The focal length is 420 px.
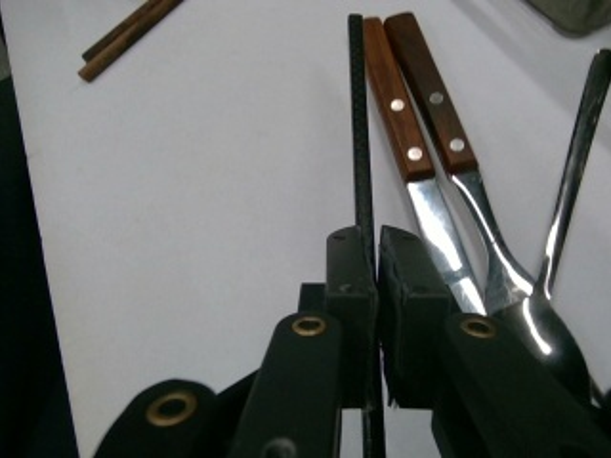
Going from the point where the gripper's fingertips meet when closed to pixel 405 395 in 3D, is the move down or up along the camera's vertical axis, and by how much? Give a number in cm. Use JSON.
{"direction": "down", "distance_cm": 2.4}

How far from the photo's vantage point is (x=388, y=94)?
18.4 centimetres

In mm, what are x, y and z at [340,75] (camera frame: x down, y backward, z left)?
(-77, -206, -18)

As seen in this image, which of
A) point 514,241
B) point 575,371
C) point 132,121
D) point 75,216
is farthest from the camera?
point 132,121

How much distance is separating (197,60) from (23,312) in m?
0.17

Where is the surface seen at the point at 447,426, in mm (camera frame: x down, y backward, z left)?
(33, -68, -24)

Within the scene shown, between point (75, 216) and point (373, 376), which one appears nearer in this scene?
point (373, 376)

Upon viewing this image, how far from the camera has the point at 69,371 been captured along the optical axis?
0.516 ft

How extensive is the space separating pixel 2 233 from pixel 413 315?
281mm

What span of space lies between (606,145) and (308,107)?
13.1 centimetres

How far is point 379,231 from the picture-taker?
164 mm

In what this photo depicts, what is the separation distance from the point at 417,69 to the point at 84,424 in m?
0.19

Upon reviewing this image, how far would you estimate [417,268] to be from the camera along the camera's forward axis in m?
0.08

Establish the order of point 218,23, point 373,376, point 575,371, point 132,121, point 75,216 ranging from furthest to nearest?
1. point 218,23
2. point 132,121
3. point 75,216
4. point 575,371
5. point 373,376

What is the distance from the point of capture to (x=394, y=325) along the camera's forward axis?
0.253 feet

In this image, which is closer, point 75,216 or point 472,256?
point 472,256

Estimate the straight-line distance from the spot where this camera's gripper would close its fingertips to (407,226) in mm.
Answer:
58

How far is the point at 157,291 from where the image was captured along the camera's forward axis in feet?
0.55

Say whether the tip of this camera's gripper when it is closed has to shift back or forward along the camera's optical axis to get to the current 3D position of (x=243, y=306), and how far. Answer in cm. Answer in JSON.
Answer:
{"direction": "forward", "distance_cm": 4.6}

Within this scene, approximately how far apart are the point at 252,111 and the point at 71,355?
0.13m

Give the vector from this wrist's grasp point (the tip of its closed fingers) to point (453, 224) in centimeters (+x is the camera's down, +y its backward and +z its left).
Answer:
(-0.8, -4.7, -4.2)

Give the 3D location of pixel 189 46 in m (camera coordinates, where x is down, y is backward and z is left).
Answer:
(-0.101, -0.233, 0.064)

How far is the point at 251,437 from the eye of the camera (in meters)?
0.05

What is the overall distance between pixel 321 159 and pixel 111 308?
0.10 metres

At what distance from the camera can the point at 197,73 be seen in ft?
0.73

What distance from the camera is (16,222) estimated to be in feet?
0.88

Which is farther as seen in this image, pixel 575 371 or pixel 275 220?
pixel 275 220
